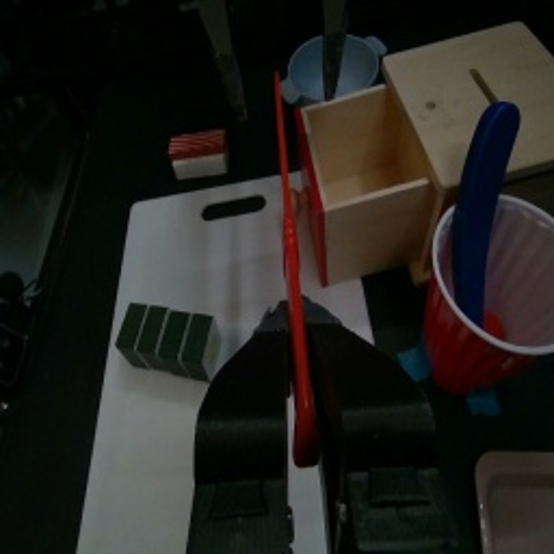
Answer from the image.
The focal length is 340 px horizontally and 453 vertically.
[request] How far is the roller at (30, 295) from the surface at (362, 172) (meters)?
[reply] not in view
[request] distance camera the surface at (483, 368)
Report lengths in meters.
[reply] 0.241
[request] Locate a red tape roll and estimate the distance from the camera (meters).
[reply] not visible
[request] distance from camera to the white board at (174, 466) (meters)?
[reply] 0.299
